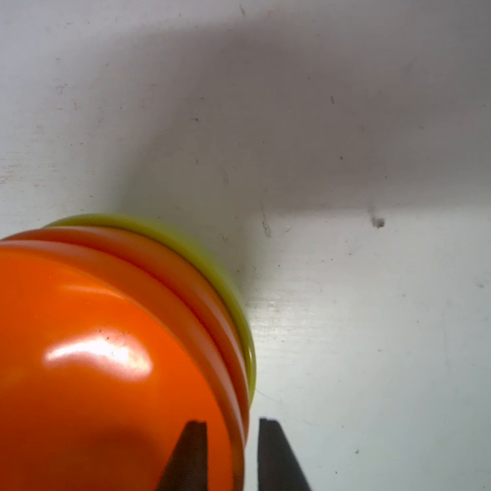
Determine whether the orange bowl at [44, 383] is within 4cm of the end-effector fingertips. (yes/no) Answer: no
